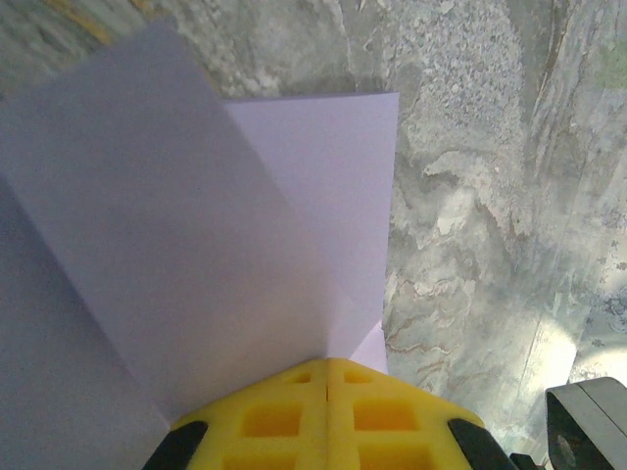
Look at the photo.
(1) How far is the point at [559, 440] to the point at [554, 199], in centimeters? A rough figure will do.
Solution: Around 13 centimeters.
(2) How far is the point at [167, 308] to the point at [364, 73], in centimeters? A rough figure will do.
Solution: Around 6 centimeters.
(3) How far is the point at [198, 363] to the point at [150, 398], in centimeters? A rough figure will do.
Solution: Around 1 centimeter.
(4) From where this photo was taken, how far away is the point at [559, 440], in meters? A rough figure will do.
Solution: Around 0.13 meters.
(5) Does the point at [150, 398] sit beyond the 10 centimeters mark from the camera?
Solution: No.
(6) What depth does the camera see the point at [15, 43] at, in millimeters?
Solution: Around 39 millimeters.
